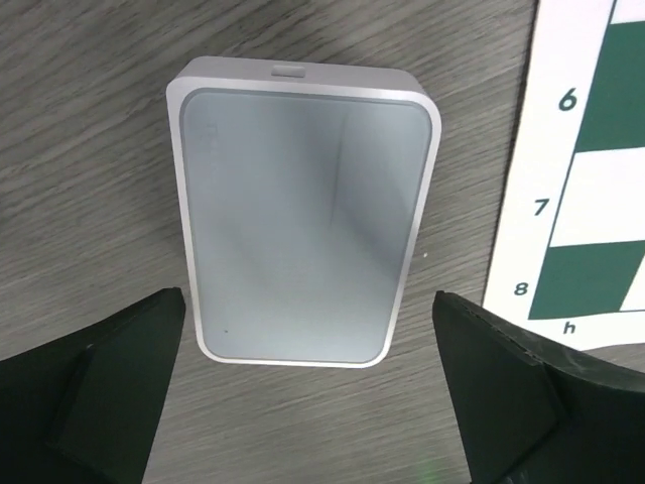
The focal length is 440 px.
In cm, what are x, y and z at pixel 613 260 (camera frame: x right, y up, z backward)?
(10.9, -0.7, -16.4)

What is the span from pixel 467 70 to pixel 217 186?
0.078 meters

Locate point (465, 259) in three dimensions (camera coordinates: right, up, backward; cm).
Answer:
(5.3, -0.7, -16.3)

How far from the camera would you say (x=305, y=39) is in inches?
4.65

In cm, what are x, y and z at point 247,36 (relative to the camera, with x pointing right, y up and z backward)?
(-2.0, 5.6, -11.7)

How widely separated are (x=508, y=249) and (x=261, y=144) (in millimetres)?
101

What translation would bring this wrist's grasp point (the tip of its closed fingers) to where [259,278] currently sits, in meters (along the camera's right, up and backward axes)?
(-0.014, 0.007, 0.012)

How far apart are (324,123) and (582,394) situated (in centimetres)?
7.9

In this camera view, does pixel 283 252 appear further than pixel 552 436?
Yes

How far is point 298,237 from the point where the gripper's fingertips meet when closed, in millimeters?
29

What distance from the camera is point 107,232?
0.153m

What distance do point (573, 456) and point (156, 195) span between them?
13.2cm

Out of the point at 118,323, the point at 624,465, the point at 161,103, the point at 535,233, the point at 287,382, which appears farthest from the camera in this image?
the point at 287,382

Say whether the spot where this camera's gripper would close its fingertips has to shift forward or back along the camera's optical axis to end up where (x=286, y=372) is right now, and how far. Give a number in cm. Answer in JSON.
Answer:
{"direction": "forward", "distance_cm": 5.1}

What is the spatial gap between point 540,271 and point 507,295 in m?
0.016

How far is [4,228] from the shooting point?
0.151 meters

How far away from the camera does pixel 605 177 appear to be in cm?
14.4

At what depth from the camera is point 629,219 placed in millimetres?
153

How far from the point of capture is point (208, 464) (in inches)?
9.67

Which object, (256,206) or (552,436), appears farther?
(256,206)

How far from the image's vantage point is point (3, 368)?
77mm

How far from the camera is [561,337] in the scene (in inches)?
7.37

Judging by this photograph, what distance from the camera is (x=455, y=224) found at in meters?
0.154

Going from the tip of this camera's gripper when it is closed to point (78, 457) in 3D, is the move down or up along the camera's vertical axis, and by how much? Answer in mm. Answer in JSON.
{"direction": "down", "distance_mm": 23}

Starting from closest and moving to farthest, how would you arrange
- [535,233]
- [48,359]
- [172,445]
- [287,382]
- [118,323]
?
[48,359] → [118,323] → [535,233] → [287,382] → [172,445]

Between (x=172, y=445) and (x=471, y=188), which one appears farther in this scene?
(x=172, y=445)

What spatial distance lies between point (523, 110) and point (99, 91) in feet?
0.409
